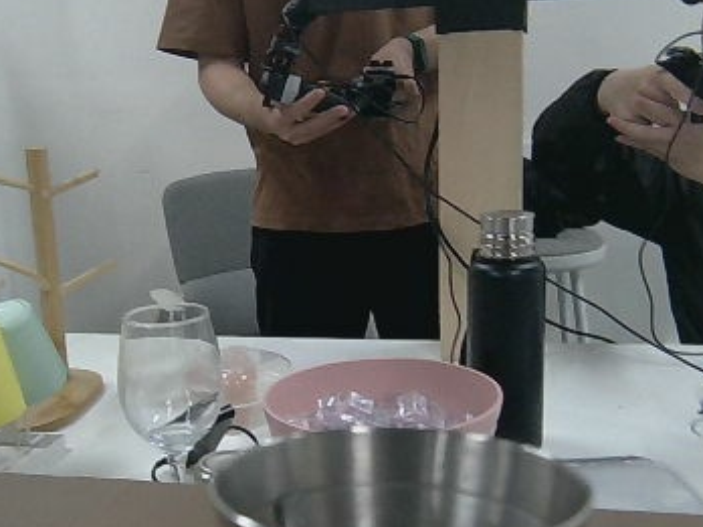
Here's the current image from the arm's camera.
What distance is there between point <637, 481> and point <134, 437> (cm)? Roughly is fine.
around 50cm
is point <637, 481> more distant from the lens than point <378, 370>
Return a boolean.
false
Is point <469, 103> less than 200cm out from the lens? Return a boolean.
true
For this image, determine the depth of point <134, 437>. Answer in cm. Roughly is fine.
around 96cm
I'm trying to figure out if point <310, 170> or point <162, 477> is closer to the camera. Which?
point <162, 477>
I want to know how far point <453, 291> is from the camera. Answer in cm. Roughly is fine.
around 113cm
